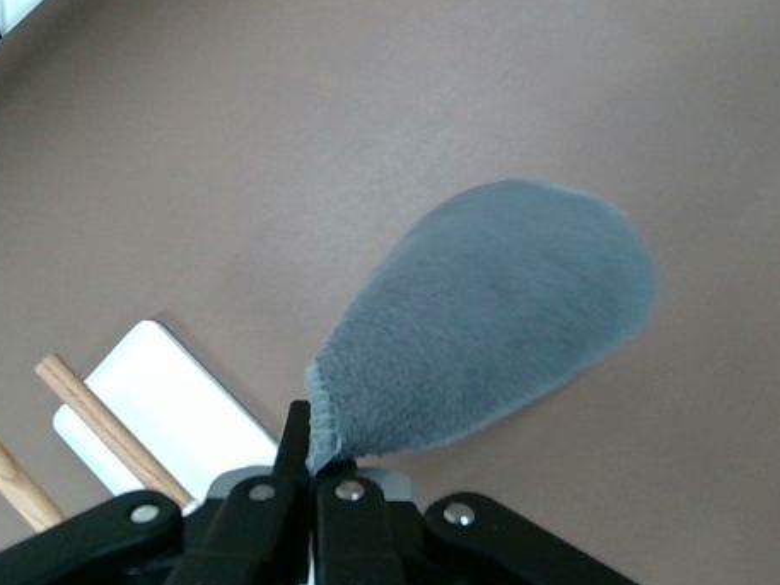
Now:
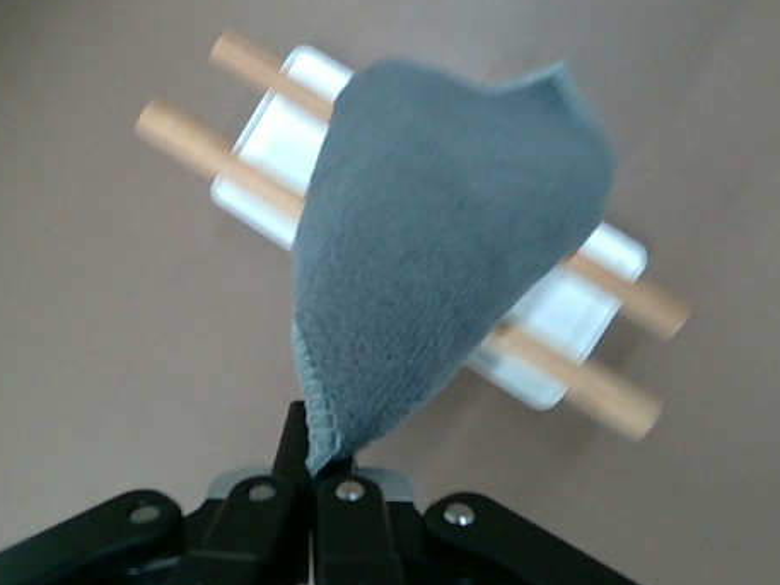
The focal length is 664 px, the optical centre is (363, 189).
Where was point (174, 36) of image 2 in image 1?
[55, 278]
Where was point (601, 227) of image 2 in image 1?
hidden
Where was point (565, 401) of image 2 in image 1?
out of view
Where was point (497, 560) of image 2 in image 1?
on the gripper
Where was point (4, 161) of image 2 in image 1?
out of view
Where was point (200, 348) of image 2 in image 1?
hidden
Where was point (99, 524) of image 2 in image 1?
on the gripper
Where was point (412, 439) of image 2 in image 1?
out of view
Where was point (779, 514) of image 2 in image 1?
out of view
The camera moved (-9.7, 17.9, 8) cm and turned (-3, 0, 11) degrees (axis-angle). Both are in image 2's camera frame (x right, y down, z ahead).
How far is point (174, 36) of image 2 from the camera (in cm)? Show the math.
Match in image 1: (55, 278)
Lens distortion: small
Without the rotation = (55, 278) rotated by (3, 0, -11) degrees = (77, 300)
Shift in y = 300 - 36 = 264 px
Pixels from centre = 300 - 189 = 111 px
Depth = (focal length * move down - pixels from centre * move ahead) / shift = (664 * 17.9 - 111 * 8) / 264 = (11885.6 - 888) / 264 = 10997.6 / 264 = 41.7 cm
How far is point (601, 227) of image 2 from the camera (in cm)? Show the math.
Match in image 1: hidden, so can't triangulate
Depth: about 37.6 cm
